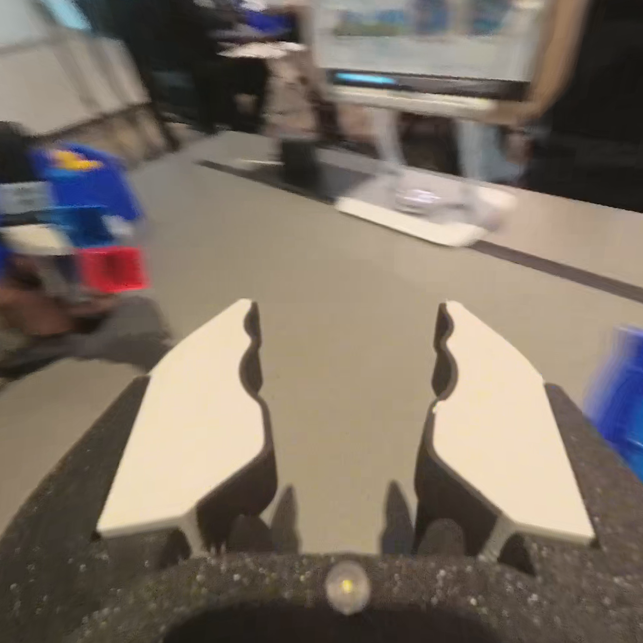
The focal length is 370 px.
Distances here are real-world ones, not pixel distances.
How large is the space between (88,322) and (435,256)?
16.61 inches

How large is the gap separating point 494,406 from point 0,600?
0.09 meters

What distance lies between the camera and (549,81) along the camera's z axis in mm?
342

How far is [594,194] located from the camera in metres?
1.02

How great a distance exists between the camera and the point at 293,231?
57.9 centimetres

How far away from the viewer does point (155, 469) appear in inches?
2.75

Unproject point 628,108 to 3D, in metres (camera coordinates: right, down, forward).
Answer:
(0.755, -0.516, 0.861)

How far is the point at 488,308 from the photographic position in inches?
15.37

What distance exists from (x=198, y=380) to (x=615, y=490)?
0.288ft

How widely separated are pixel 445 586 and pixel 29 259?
41.9 cm

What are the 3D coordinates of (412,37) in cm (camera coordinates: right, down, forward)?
(10.4, -31.0, 41.0)

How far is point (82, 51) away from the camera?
4332 millimetres

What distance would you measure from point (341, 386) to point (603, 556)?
0.995 feet

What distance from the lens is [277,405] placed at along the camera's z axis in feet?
1.16

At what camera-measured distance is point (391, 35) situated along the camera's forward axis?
0.43 metres

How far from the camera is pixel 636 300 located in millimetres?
359

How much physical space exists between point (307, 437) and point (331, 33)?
1.630 ft

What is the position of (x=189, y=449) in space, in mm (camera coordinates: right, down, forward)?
(-25, 25, 74)
